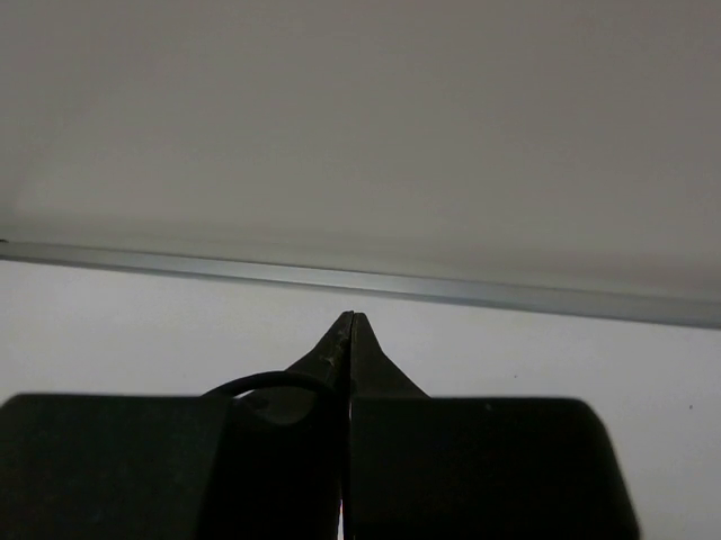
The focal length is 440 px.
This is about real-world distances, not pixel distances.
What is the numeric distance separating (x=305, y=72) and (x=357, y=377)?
26.8 centimetres

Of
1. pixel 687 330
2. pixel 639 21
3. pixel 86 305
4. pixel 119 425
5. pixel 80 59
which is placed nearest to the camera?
pixel 119 425

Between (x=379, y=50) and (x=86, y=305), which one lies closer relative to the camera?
(x=379, y=50)

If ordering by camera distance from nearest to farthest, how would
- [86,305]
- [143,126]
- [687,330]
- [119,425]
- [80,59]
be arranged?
[119,425], [80,59], [143,126], [687,330], [86,305]

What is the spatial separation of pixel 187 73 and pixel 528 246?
325 millimetres

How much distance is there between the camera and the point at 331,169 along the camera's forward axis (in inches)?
14.88

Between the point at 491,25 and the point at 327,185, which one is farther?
the point at 327,185

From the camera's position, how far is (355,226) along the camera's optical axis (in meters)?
0.439

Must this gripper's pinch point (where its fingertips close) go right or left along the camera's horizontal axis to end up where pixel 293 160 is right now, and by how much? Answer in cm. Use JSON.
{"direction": "left", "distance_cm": 6.0}

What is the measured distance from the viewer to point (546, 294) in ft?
1.485

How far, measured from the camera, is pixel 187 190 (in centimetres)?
43.4

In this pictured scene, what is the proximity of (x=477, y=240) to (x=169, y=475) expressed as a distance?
1.355 ft

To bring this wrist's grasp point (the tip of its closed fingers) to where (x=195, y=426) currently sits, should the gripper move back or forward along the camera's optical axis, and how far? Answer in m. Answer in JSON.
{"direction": "back", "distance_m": 0.116}

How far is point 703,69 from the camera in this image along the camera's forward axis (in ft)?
0.841

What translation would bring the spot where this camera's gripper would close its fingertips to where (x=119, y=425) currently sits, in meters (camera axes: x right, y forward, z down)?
(-0.013, -0.116, -0.007)

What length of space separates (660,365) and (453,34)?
33.8 centimetres

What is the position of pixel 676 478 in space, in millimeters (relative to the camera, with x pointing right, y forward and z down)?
(239, 341, 166)

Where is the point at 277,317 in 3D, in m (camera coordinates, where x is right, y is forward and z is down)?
(-0.098, 0.466, 0.054)

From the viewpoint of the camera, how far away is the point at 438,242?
1.433 ft

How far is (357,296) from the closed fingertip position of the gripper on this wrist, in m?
0.323

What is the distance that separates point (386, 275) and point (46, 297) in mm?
400

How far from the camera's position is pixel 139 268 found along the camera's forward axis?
1.727ft

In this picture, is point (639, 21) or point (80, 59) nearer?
point (639, 21)

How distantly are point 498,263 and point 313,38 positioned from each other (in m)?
0.276

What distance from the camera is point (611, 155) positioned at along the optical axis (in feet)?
1.040

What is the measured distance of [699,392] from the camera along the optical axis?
0.378 metres

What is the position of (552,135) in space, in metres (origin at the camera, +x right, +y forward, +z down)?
(0.129, 0.312, -0.093)
